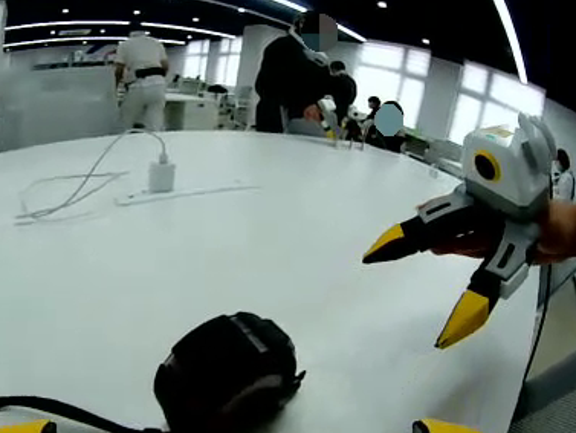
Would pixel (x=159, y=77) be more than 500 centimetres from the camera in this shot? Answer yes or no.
No
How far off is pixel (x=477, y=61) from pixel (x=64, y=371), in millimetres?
5969 millimetres
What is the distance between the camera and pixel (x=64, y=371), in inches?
7.2 inches
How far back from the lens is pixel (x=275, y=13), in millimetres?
4771 millimetres
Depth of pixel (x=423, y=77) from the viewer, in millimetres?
5005 millimetres
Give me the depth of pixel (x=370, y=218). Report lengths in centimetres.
64.3 centimetres
